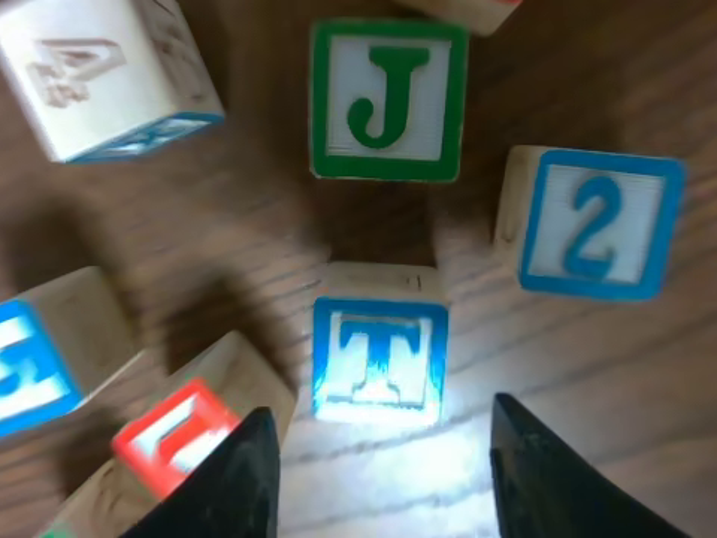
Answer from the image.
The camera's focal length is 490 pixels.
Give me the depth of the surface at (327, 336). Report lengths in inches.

4.3in

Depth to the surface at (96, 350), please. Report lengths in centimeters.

12.9cm

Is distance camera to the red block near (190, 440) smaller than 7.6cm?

No

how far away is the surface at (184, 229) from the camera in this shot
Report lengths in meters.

0.137m

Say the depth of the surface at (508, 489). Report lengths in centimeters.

8.5cm

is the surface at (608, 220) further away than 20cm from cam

No

